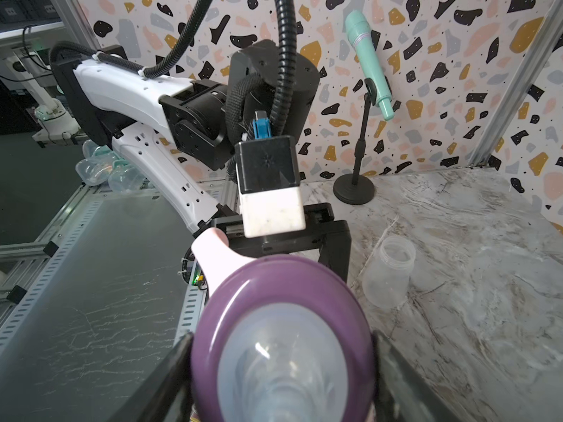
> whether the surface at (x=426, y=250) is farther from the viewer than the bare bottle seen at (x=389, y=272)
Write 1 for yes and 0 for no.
1
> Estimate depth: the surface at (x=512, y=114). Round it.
64 cm
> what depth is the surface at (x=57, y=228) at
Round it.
67 cm
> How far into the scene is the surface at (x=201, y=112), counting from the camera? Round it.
26 cm
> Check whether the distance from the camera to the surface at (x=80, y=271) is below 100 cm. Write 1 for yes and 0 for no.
1
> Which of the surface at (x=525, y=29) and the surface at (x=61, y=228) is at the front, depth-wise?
the surface at (x=525, y=29)
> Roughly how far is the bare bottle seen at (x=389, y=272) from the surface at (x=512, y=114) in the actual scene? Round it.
62 cm
